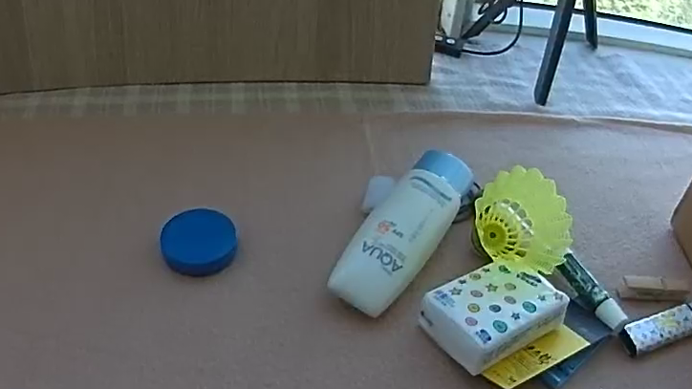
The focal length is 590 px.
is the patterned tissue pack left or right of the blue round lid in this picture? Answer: Right
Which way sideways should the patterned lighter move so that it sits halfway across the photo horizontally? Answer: Left
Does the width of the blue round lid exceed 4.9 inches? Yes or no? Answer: No
